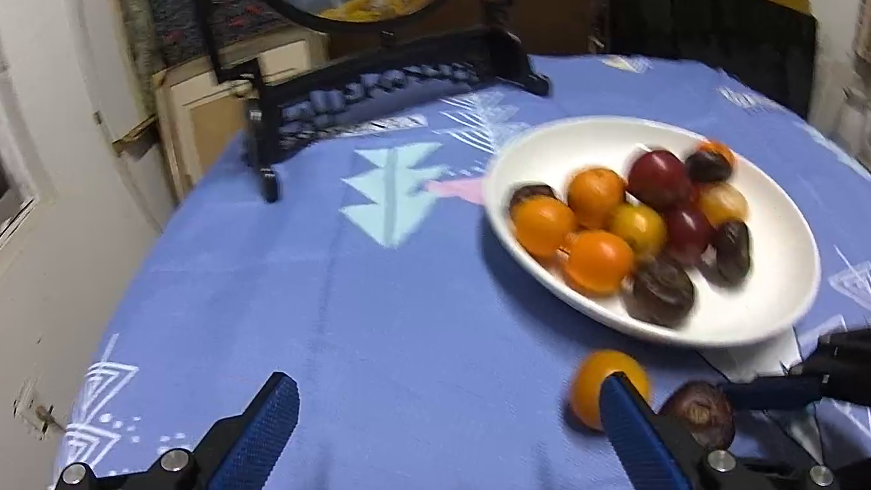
A caption banner slides in from one edge of the photo. From which edge, bottom or top, must it come to cover the orange fruit seen at 542,221 before the smooth round yellow-orange fruit seen at 603,363? top
Does the orange fruit seen at 542,221 fail to be nearer the camera than the dark brown fruit seen at 701,407? yes
Looking from the bottom of the picture upward, is the smooth round yellow-orange fruit seen at 603,363 seen earlier than the orange fruit seen at 542,221? yes
Which way do you tap the dark brown fruit seen at 701,407, right or left in this view, to close the gap between it and the orange fruit seen at 542,221? left
If the orange fruit seen at 542,221 were nudged slightly to the left from the camera's view, would the orange fruit seen at 542,221 and the dark brown fruit seen at 701,407 end up closer together or further apart? further apart
